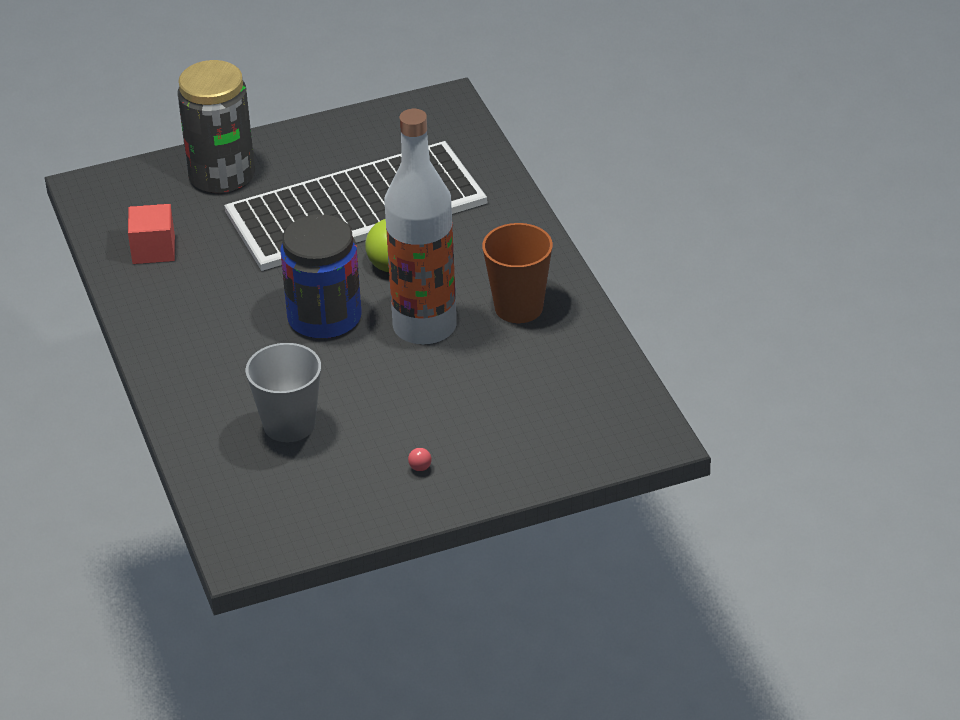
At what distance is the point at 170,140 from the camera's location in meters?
4.619

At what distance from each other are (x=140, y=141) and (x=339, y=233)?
5.803ft

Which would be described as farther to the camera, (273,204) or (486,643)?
(486,643)

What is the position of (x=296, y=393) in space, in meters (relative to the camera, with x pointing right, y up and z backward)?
(-0.202, -0.037, -2.790)

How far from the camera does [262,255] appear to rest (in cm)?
308.0

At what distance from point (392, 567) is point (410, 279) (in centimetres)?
97.9

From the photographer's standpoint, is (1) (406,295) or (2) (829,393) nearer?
(1) (406,295)

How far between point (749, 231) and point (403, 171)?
5.361 ft

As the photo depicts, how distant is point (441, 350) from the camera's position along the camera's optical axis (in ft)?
9.714

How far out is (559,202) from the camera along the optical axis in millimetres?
4450

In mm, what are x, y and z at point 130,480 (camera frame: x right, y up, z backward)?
(-545, -188, -3954)

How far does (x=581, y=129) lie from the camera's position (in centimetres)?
460.9

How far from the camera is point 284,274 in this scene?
9.659 feet

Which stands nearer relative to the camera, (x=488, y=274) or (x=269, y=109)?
(x=488, y=274)

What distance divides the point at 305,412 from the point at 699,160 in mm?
1851

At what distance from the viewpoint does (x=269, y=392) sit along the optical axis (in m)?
2.787

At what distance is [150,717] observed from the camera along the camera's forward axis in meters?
3.590
